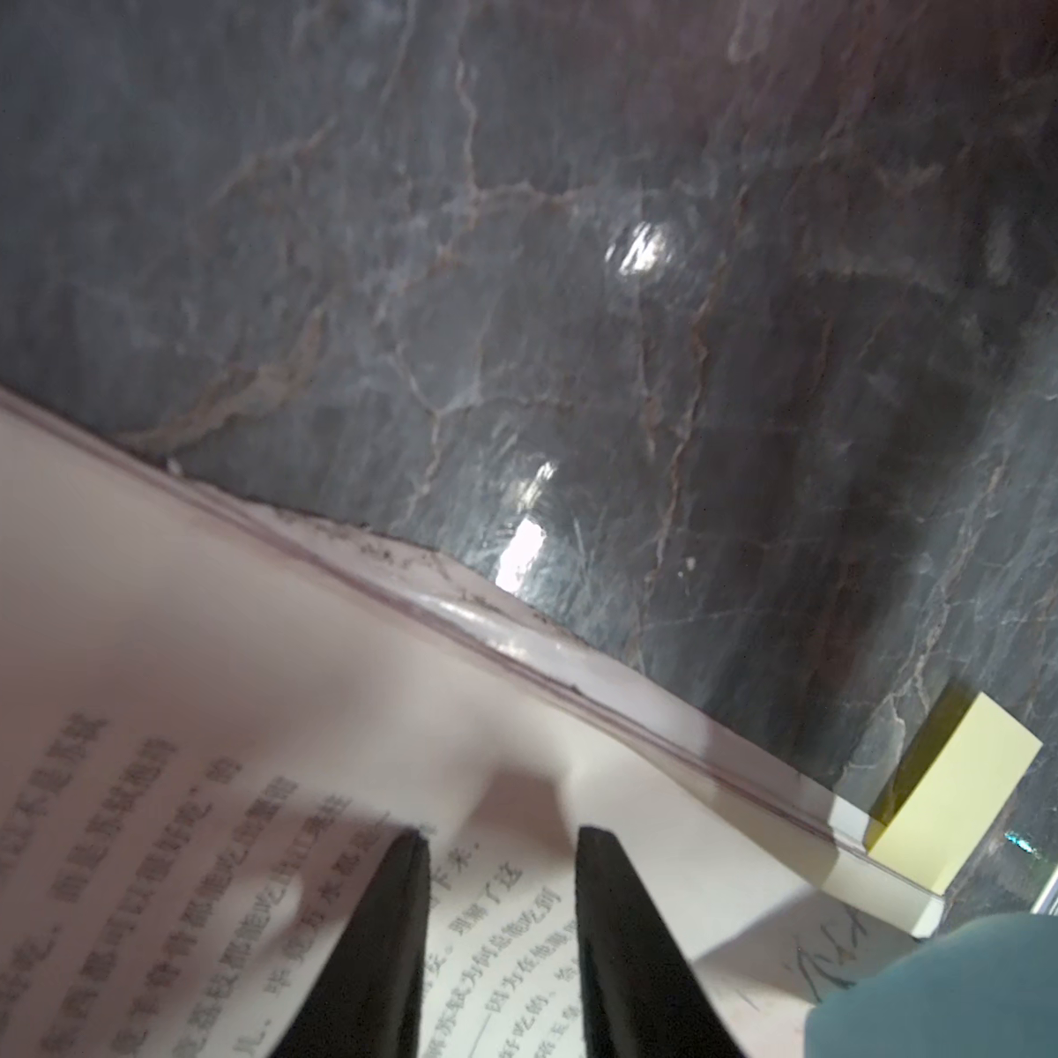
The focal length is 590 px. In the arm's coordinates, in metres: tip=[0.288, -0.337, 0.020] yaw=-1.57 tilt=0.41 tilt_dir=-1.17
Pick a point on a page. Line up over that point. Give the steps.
Page: at (54, 755)
Going straight down, the gripper lands at: (504, 859)
Offset right in the image ≈ -0.056 m
Offset up in the image ≈ 0.032 m
Image right, in the arm's axes = (cos(yaw), sin(yaw)) = (cos(-1.57), sin(-1.57)) = (0.001, -1.000)
Image up, in the arm's axes = (-sin(yaw), cos(yaw)) = (1.000, 0.001)
Move = offset right * image right + offset up * image up = -0.056 * (0.001, -1.000) + 0.032 * (1.000, 0.001) = (0.032, 0.056) m
Target = tip + move = (0.288, -0.337) + (0.032, 0.056) = (0.320, -0.281) m
Distance to move = sqrt(0.032^2 + 0.056^2) = 0.064 m
Lined up before moving (within 0.02 m)? 0.064 >= 0.02, so no
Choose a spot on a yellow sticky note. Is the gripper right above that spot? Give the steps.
Yellow sticky note: at (971, 755)
Going straight down, the gripper lands at: (504, 859)
Offset right in the image ≈ 0.141 m
Offset up in the image ≈ -0.028 m (measured in the arm's xy plane; from this camera angle, the point appears above the landing spot)
Image right, in the arm's axes = (cos(yaw), sin(yaw)) = (cos(-1.57), sin(-1.57)) = (0.001, -1.000)
Image up, in the arm's axes = (-sin(yaw), cos(yaw)) = (1.000, 0.001)
Move = offset right * image right + offset up * image up = 0.141 * (0.001, -1.000) + (-0.028) * (1.000, 0.001) = (-0.028, -0.141) m
Target = tip + move = (0.288, -0.337) + (-0.028, -0.141) = (0.260, -0.478) m
Distance to move = sqrt((-0.028)^2 + (-0.141)^2) = 0.144 m
Lined up (within 0.02 m)? 0.144 >= 0.02, so no
